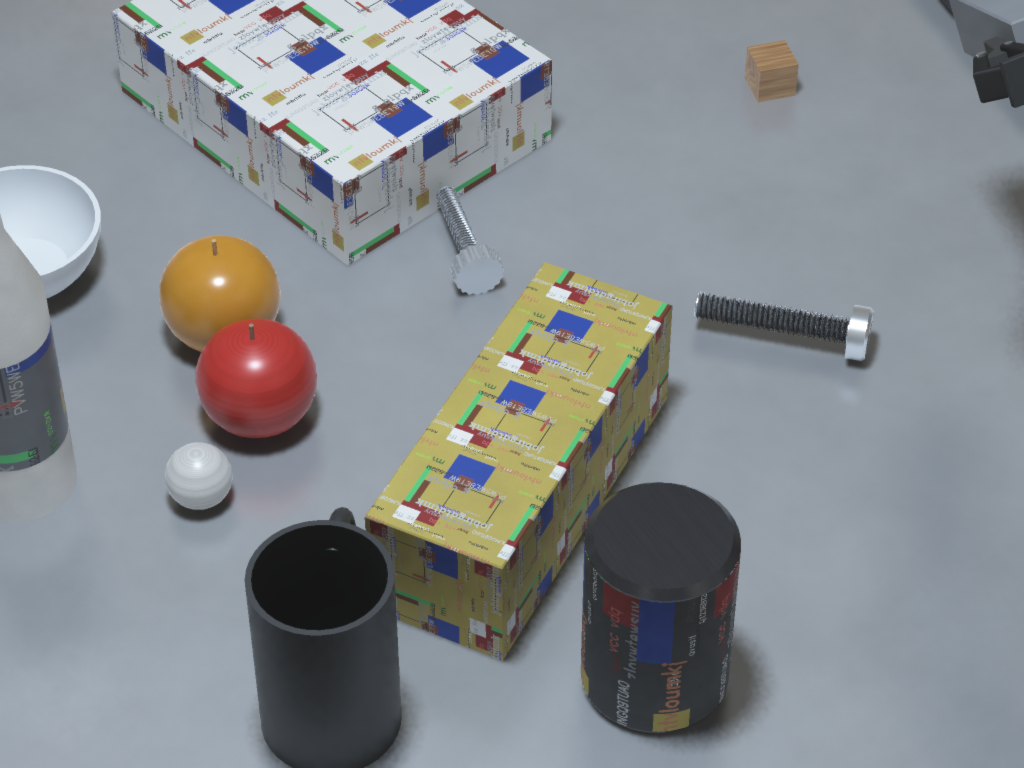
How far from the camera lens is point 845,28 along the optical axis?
5.541 feet

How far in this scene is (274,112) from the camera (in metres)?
1.53

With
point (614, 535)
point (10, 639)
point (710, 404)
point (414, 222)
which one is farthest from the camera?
point (414, 222)

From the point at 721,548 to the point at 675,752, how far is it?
0.12m

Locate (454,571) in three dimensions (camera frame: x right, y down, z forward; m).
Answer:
(-0.028, 0.092, 1.304)

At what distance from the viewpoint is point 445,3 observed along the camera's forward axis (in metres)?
1.60

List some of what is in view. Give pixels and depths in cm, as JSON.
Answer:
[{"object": "ball", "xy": [198, 476], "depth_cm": 138.3}, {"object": "box", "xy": [339, 102], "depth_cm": 154.0}]

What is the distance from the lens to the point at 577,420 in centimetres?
135.2

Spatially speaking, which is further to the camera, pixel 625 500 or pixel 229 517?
pixel 229 517

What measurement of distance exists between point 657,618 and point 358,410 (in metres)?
0.28

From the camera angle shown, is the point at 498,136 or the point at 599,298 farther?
the point at 498,136

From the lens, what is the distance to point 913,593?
136.8 centimetres

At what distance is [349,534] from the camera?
125.7 cm

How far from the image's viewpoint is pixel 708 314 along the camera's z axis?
1.49 meters

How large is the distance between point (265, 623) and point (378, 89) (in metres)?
0.43

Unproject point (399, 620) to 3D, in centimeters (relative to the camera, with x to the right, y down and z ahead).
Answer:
(-5.7, 12.1, 135.5)

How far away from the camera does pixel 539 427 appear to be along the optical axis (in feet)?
4.42

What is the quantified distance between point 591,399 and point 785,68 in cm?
35.4
